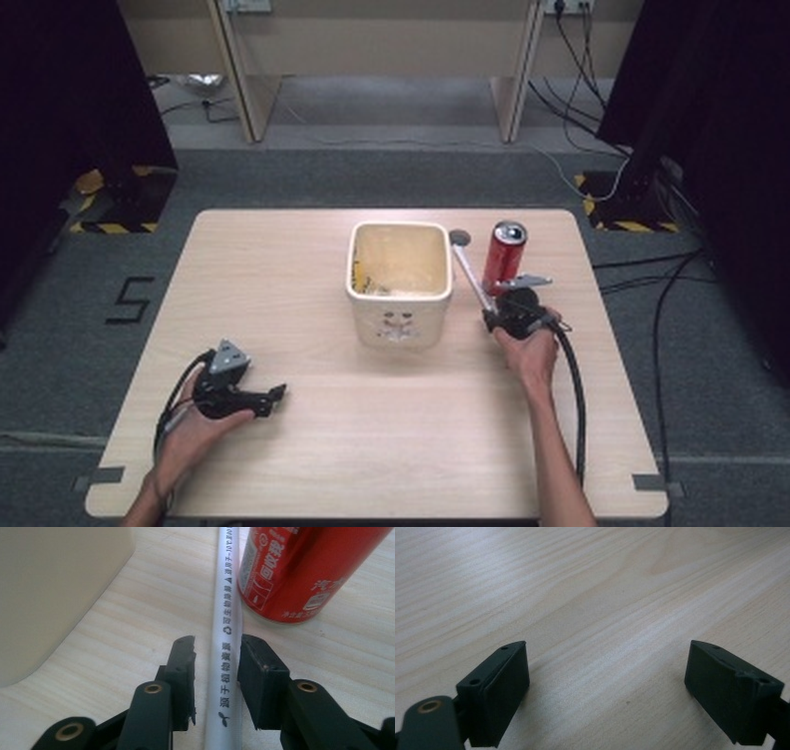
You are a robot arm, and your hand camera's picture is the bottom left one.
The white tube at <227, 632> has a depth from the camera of 10.7 cm.
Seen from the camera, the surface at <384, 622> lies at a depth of 13.7 cm.
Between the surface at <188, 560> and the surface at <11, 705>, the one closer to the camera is the surface at <11, 705>.
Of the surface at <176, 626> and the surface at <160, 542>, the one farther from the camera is the surface at <160, 542>.
